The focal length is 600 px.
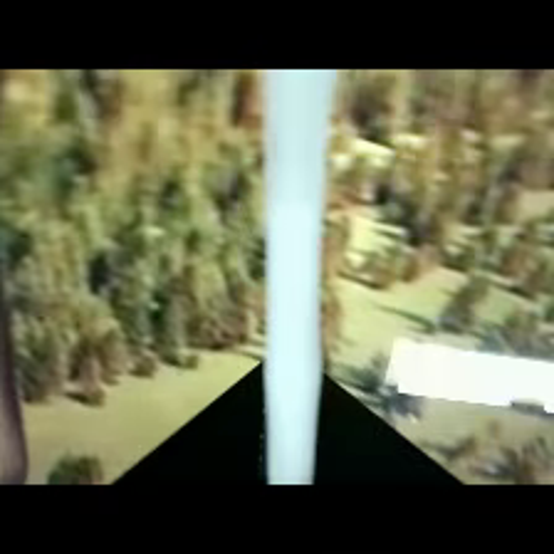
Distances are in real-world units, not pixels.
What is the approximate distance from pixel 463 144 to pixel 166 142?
0.098 m

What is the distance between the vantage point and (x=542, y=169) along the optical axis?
0.673 ft

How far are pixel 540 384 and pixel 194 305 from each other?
141 millimetres

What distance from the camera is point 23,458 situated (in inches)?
8.91

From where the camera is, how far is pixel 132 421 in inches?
8.84

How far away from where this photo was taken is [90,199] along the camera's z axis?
7.62 inches

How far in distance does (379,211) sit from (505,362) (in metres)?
0.082

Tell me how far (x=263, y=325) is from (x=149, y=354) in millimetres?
43

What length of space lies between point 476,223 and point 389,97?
0.180 ft

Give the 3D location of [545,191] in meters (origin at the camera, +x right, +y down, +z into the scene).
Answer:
(0.101, -0.033, 0.208)

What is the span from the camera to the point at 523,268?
0.217 meters

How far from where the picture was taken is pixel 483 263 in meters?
0.215

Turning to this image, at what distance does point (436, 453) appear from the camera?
24.3cm

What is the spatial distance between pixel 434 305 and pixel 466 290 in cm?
1.3

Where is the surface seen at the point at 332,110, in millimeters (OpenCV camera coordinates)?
(24, -57, 191)

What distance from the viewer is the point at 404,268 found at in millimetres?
212

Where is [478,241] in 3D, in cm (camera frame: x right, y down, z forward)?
(7.9, -1.6, 21.2)

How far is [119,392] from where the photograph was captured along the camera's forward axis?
220 mm
